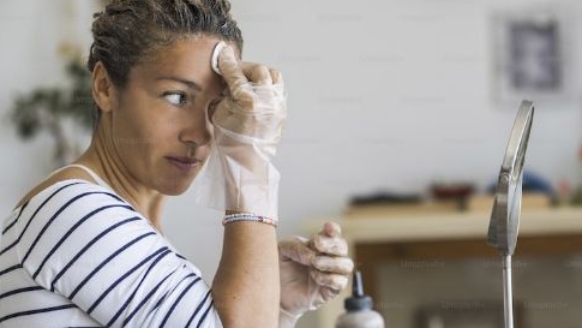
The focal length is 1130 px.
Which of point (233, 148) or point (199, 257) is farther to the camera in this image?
point (199, 257)

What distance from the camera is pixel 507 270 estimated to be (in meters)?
1.52

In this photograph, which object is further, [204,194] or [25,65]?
[25,65]

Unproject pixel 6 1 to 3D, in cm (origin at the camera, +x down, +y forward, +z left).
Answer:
(-61, 424, 106)

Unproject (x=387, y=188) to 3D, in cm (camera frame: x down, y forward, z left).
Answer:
(9, 404, -34)

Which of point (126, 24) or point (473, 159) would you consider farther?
point (473, 159)

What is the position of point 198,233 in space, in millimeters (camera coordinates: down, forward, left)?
(255, 4150, 338)

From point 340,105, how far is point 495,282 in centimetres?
84

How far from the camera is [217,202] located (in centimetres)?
161

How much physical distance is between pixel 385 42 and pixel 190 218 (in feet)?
3.13

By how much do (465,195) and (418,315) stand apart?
48cm

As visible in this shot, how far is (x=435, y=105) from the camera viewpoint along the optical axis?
4036 mm

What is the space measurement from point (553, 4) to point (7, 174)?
208 centimetres

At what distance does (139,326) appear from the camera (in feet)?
4.65

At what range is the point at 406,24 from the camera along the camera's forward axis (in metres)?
4.07

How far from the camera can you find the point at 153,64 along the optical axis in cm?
162

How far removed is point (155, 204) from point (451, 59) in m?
2.44

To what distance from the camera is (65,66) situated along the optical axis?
165 inches

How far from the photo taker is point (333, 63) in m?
4.10

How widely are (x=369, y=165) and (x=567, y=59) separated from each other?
0.79 m

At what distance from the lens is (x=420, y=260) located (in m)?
3.66
